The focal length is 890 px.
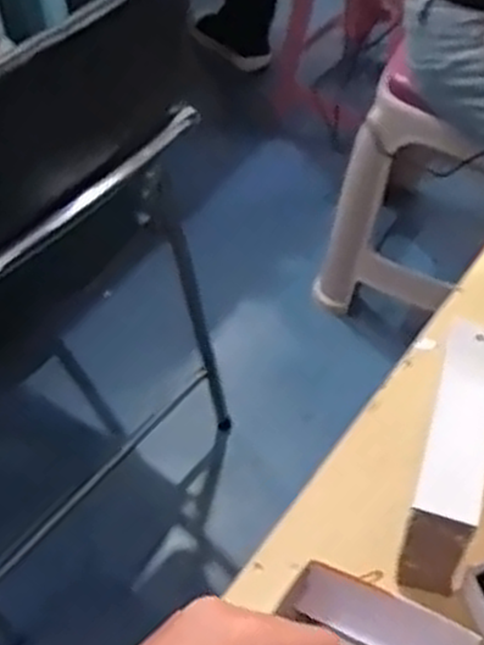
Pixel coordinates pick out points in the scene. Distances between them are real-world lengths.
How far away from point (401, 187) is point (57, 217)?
1138mm

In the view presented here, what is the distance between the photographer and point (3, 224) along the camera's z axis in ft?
2.61

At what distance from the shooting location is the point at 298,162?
1896 mm

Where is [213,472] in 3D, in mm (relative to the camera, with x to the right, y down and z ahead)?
(-44, 236, 1392)

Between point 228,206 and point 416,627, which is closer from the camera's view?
point 416,627

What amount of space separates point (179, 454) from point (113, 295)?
390mm

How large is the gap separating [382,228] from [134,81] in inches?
38.16

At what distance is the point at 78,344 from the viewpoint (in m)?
1.55

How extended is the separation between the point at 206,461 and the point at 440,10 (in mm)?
718

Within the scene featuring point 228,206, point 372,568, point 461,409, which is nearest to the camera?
point 461,409

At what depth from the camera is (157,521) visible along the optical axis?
4.311 feet

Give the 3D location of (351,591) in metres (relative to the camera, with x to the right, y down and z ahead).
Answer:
(0.057, 0.141, 0.456)

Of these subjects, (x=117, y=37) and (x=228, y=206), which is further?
(x=228, y=206)

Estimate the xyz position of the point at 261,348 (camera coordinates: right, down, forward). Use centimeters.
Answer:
(3.5, 4.6, 157.8)

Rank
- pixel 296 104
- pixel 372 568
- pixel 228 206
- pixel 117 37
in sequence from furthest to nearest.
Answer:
pixel 296 104
pixel 228 206
pixel 117 37
pixel 372 568

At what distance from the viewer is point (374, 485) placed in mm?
539

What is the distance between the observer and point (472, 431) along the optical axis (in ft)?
1.42

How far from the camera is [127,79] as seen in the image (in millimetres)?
800

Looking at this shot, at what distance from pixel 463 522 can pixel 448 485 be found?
0.02 m

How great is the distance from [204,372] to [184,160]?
0.89 m

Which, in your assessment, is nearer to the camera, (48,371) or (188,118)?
(188,118)

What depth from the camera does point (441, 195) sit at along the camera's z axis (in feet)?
5.83

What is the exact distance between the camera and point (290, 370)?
62.19 inches
